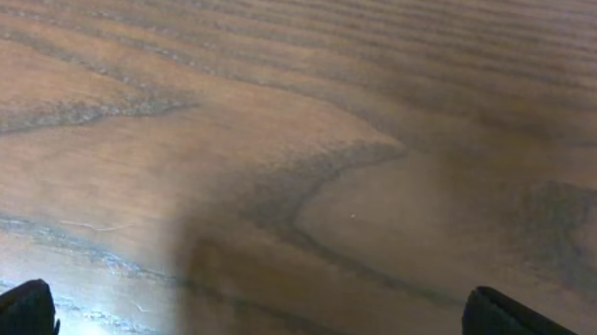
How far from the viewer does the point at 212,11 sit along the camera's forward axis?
169 mm

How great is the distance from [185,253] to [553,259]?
0.421 feet

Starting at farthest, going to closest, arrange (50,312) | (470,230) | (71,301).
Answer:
(470,230), (71,301), (50,312)

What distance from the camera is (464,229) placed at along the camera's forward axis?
0.157m

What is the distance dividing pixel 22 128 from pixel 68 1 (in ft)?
0.184

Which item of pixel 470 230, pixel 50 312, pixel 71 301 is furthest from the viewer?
pixel 470 230

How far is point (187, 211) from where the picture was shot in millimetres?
148

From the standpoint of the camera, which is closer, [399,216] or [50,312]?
[50,312]

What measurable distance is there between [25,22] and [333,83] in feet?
0.412

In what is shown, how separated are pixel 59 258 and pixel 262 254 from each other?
7.0cm

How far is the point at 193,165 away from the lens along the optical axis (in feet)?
0.500

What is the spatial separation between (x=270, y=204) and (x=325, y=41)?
6.9cm

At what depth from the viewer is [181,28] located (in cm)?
16.5

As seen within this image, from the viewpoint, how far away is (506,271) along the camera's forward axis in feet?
0.507

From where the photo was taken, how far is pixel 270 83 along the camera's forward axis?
0.163m

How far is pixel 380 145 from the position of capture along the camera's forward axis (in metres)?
0.162

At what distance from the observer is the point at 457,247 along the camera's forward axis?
0.155m

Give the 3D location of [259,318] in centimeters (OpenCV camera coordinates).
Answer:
(-1.3, 5.1, 14.2)

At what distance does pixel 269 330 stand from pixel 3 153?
11.5 cm

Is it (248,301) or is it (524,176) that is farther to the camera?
(524,176)

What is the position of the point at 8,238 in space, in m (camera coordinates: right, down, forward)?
(-0.102, 0.025, 0.139)

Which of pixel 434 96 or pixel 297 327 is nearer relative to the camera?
pixel 297 327

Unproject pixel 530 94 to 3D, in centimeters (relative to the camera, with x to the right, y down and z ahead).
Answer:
(8.9, -2.8, 17.3)
